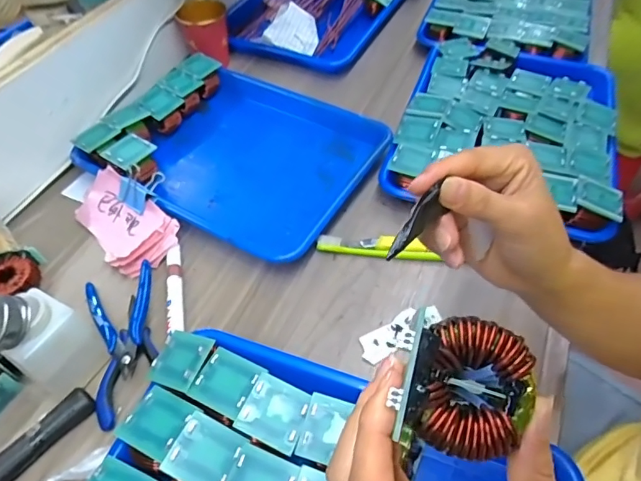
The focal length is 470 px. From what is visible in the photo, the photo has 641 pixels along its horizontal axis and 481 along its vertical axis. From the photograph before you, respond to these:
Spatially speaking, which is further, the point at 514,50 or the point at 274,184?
the point at 514,50

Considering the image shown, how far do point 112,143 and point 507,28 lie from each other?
58.9cm

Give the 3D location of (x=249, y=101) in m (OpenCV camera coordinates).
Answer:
(-0.101, -0.197, 0.672)

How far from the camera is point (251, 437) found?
339mm

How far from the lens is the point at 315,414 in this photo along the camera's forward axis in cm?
34.6

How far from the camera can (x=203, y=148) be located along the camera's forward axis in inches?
24.65

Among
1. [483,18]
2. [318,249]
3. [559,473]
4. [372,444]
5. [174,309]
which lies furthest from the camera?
[483,18]

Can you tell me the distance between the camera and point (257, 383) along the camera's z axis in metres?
0.359

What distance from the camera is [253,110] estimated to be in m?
0.665

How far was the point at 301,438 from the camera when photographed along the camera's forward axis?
0.338 meters

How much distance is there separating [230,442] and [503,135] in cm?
43.6

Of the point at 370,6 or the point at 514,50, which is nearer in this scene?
the point at 514,50

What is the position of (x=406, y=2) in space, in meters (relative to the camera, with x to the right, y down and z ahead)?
(0.149, -0.411, 0.819)

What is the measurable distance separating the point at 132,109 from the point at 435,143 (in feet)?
1.205

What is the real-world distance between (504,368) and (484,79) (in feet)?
1.785

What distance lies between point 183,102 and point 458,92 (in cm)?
35.4

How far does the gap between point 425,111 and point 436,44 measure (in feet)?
0.608

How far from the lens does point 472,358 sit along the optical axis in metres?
0.164

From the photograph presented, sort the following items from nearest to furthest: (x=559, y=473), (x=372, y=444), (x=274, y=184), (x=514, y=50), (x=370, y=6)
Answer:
(x=372, y=444), (x=559, y=473), (x=274, y=184), (x=514, y=50), (x=370, y=6)

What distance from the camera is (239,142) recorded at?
0.626 meters

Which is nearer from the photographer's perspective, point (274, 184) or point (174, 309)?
point (174, 309)

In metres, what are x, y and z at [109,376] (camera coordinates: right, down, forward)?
(-0.180, 0.116, 0.405)

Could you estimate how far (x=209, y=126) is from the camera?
655 millimetres
